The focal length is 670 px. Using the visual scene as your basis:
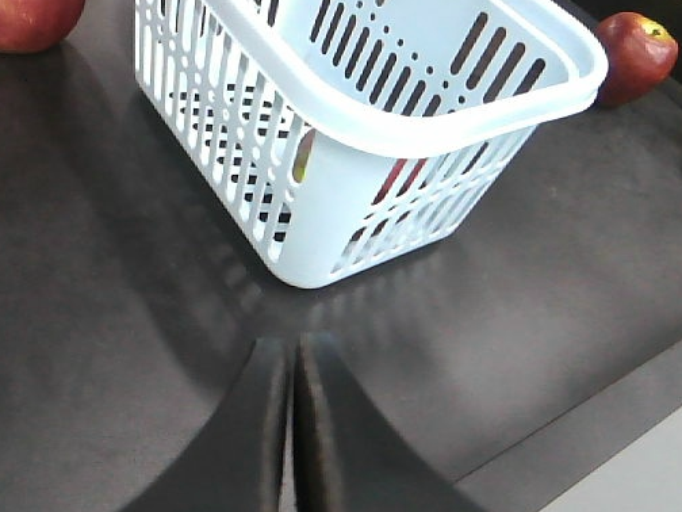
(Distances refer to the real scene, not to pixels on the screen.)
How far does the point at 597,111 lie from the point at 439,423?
15.66 inches

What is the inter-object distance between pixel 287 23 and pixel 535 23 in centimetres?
21.1

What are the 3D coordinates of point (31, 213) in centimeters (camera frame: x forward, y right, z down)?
(37.2, -17.7, -2.4)

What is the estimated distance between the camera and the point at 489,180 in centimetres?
40.3

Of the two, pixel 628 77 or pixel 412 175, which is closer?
pixel 412 175

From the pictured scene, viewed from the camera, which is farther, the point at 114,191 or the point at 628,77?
the point at 628,77

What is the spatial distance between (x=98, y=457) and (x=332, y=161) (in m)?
0.169

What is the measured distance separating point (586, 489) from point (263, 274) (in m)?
0.202

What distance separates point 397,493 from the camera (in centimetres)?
7.2

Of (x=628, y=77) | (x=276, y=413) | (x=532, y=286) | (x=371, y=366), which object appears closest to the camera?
(x=276, y=413)

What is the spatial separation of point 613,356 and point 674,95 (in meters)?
0.389

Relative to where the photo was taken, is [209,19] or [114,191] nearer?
[209,19]

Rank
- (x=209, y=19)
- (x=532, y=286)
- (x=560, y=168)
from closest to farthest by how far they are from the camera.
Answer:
(x=209, y=19) < (x=532, y=286) < (x=560, y=168)

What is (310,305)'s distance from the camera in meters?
0.392

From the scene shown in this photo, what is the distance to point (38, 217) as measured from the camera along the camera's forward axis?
37.2cm

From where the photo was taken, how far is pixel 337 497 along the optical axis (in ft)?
0.232

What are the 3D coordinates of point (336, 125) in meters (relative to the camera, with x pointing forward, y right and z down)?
(0.271, -0.002, -0.053)

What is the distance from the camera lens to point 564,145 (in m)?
0.587

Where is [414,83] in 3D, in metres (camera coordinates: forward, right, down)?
(0.464, 0.051, -0.120)

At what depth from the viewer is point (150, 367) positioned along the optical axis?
13.21 inches

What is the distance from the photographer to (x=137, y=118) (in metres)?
0.448

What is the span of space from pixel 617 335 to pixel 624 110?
0.293 m

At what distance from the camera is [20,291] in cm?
33.9
